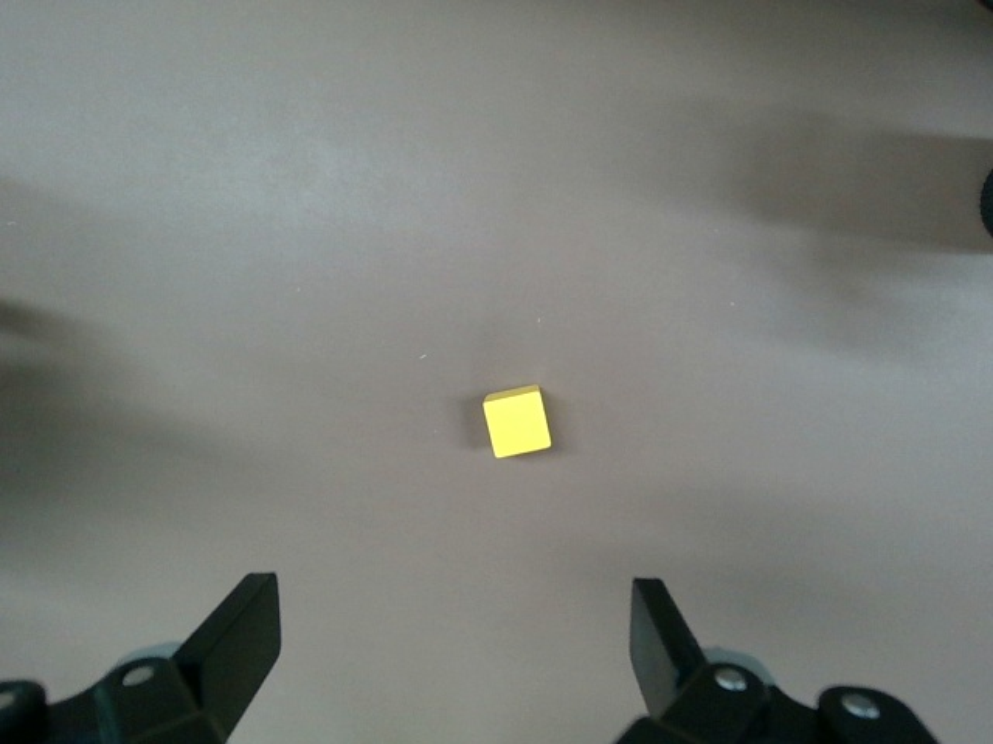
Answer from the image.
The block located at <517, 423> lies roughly 34.9 cm from the fingertips.
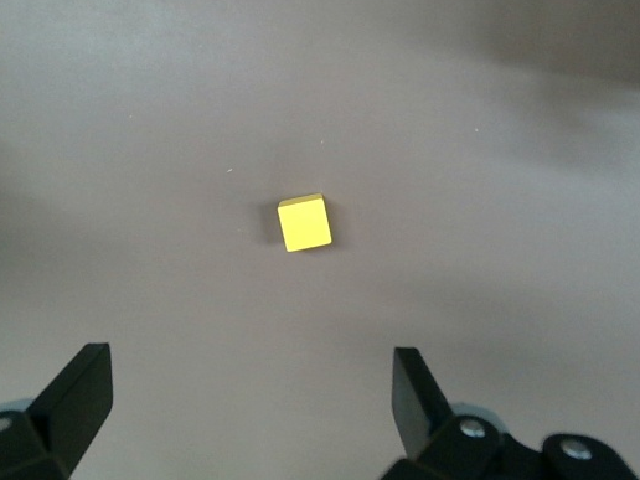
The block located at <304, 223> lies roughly 35.0 cm from the fingertips.
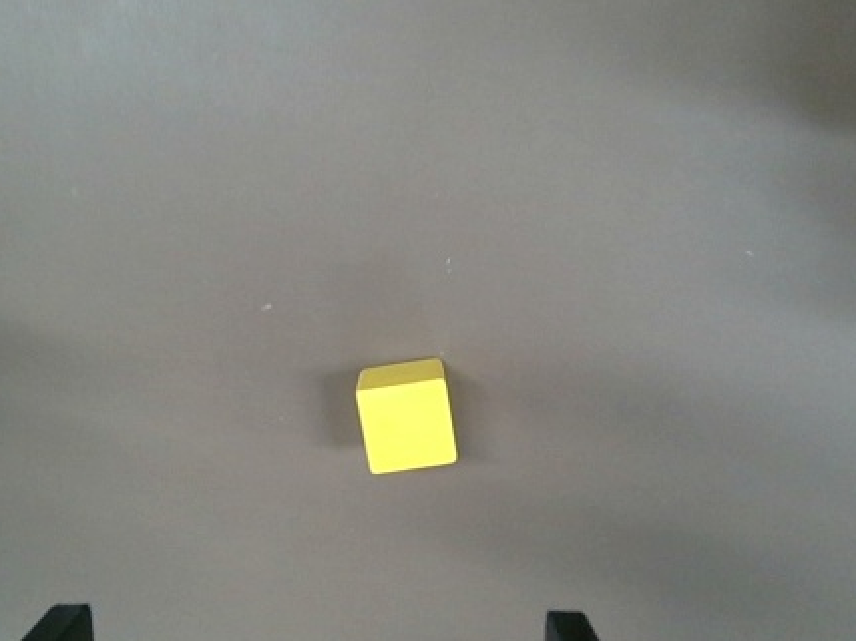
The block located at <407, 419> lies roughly 26.7 cm from the fingertips.
